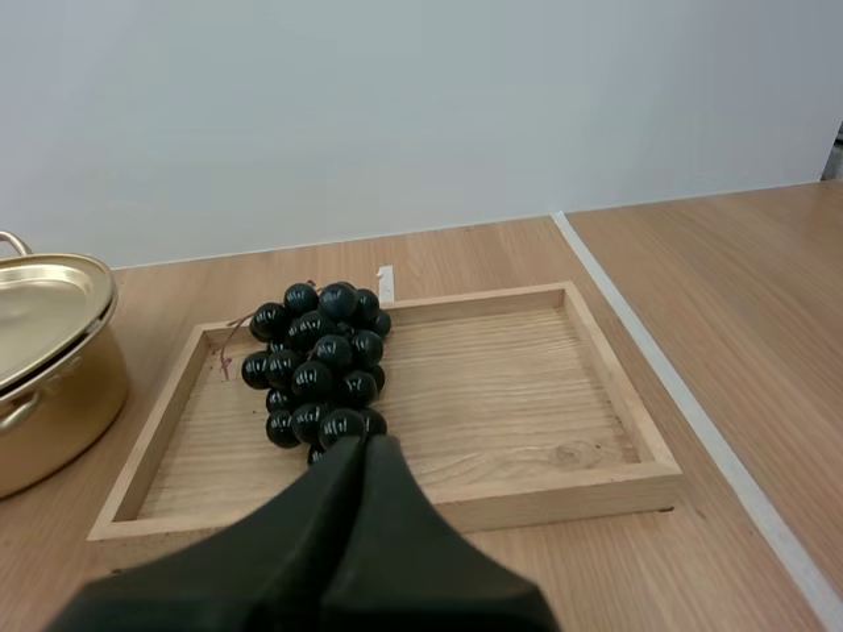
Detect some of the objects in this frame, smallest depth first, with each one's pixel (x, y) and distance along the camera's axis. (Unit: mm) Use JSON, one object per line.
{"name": "black grape bunch", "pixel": [319, 368], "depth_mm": 247}
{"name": "gold metal pot", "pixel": [63, 373], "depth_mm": 261}
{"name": "wooden tray", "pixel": [507, 408], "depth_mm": 279}

